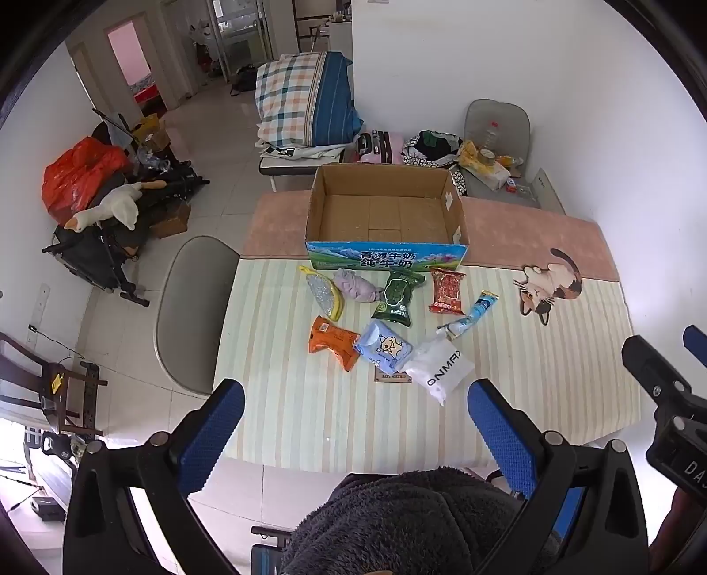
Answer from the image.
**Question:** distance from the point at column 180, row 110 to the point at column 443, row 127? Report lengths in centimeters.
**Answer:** 400.0 centimeters.

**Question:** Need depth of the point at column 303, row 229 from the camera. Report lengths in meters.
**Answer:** 0.685 meters.

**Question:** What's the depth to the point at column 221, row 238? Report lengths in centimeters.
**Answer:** 159.9 centimeters.

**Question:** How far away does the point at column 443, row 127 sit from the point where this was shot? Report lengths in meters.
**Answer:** 1.200 meters.

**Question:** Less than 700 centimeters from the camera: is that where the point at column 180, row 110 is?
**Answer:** Yes.

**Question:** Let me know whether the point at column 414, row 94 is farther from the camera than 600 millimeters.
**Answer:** Yes.

